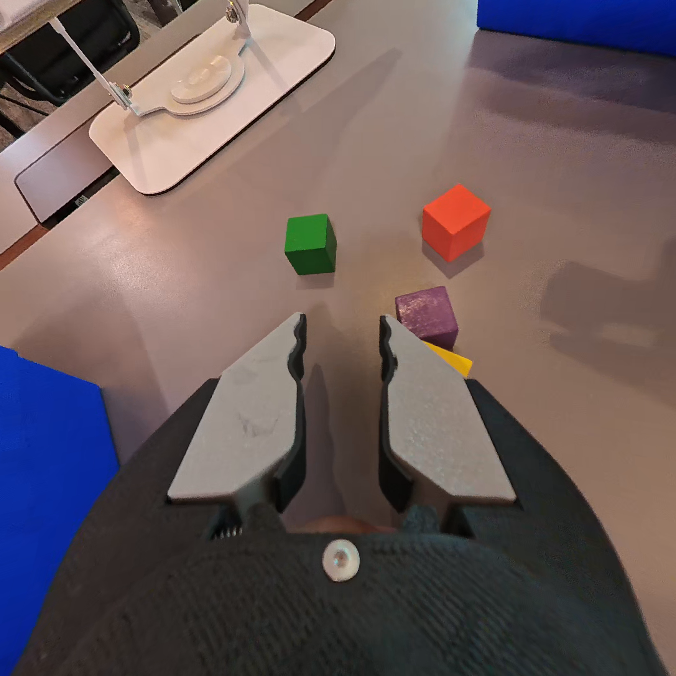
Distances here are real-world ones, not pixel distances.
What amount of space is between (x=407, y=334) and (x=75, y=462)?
17.5 cm

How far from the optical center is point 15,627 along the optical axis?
100 mm

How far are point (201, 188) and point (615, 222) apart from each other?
28.5cm

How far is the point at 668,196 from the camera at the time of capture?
0.547 ft

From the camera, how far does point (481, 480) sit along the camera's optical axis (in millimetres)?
64

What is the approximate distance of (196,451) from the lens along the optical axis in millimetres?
72

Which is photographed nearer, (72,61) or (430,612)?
(430,612)

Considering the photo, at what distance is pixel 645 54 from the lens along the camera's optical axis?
20.5cm

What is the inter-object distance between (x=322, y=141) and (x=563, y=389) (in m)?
0.238

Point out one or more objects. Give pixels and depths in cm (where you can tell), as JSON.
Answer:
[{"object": "purple cube", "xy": [427, 315], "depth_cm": 14.8}, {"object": "table", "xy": [175, 295], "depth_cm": 22.3}, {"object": "orange cube", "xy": [456, 221], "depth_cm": 16.2}, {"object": "green cube", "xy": [311, 244], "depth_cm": 18.0}, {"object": "yellow cube", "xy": [452, 362]}]

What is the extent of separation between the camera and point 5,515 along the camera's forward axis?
116mm

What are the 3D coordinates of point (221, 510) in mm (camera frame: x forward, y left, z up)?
(60, 23, -34)

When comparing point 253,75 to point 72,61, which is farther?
point 72,61

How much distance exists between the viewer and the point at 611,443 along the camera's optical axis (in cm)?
13.2

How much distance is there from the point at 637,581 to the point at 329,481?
12.8 centimetres

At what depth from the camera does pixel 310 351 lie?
183 mm

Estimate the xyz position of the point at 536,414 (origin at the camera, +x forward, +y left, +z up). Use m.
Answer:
(0.144, -0.094, -0.037)

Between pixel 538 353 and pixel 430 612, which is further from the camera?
pixel 538 353
